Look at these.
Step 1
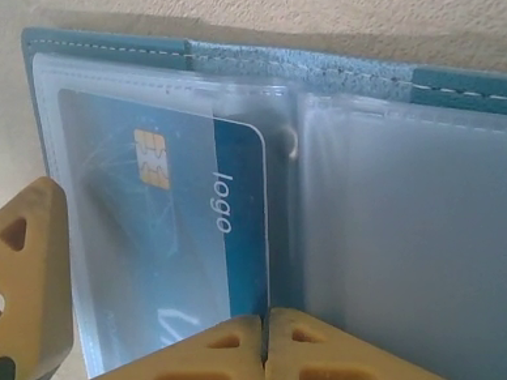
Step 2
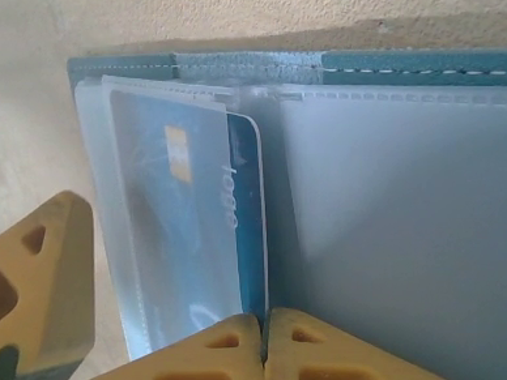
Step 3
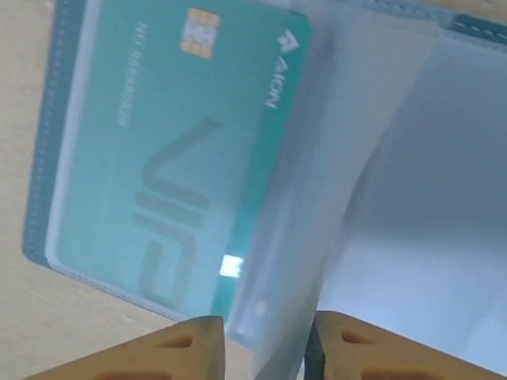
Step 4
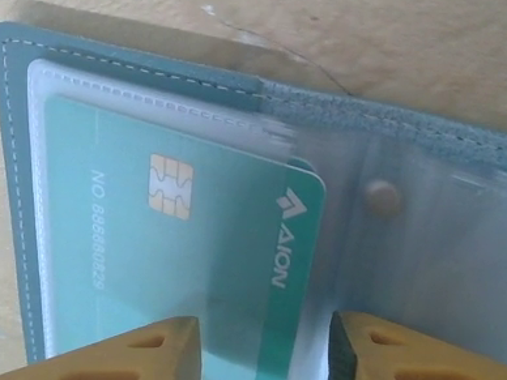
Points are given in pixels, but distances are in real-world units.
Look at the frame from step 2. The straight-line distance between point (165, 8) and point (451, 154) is 0.07 m.
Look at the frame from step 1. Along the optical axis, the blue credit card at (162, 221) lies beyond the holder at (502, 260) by 0.04 m.
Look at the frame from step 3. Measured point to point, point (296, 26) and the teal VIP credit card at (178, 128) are 0.04 m apart.
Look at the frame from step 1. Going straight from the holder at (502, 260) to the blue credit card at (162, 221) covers 0.07 m.
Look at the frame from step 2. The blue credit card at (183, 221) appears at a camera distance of 0.11 m.
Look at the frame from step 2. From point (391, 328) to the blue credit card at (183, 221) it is 0.05 m.
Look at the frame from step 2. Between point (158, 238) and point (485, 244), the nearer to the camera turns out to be point (485, 244).
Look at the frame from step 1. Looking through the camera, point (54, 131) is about 0.13 m away.
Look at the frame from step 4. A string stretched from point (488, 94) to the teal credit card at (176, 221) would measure 0.06 m.
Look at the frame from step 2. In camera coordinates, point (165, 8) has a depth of 0.11 m.
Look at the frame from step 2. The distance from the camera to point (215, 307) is 0.11 m.
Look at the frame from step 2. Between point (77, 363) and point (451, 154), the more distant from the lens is point (77, 363).
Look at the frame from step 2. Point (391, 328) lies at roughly 0.08 m from the camera.
